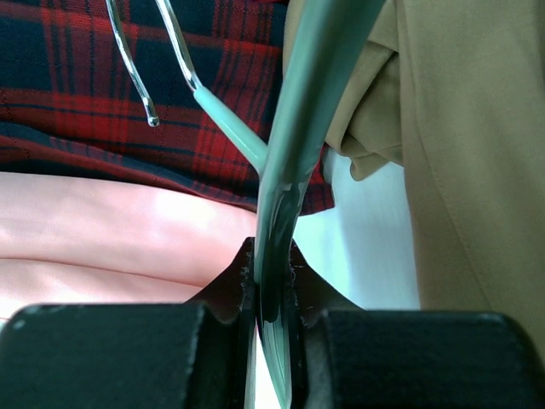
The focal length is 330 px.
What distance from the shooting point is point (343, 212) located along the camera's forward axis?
0.238 metres

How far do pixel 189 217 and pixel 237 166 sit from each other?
0.178ft

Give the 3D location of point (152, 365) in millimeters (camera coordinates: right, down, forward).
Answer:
(-11, 15, 30)

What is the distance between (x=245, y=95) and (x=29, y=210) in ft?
0.503

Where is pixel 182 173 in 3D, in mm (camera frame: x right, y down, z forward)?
(-62, -18, 221)

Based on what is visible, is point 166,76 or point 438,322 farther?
point 166,76

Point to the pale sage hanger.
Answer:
(294, 128)

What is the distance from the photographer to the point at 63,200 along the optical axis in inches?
8.46

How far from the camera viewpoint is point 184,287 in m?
0.250

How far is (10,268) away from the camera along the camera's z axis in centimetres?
19.2

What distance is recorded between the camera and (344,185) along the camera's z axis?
238 millimetres

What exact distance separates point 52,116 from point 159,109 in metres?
0.059

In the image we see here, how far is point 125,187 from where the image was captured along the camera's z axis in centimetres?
23.5

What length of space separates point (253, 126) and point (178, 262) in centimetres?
11.4

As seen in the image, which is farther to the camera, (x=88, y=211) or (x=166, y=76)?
(x=88, y=211)

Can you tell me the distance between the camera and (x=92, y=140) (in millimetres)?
204

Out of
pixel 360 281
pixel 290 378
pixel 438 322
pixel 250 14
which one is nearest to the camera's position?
pixel 438 322

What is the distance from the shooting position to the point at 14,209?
0.653 feet
